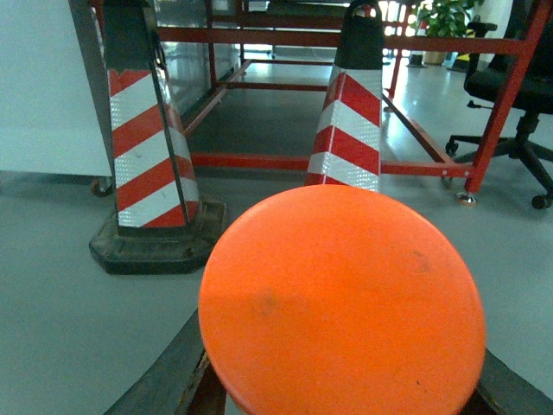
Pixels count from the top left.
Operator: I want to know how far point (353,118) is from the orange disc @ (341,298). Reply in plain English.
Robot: Measured in 3D, the distance from point (353,118) to the orange disc @ (341,298) is 0.87 m.
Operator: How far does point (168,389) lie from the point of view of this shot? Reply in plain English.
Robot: From the viewpoint of this photo, point (168,389) is 0.06 m away.
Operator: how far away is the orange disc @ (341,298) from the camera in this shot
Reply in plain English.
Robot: The image puts the orange disc @ (341,298) at a depth of 0.06 m.
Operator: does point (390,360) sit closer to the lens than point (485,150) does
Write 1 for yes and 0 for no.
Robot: 1
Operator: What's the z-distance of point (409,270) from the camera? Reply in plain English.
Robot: Point (409,270) has a depth from the camera of 0.06 m.
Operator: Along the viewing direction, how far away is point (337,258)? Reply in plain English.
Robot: Looking through the camera, point (337,258) is about 0.06 m away.
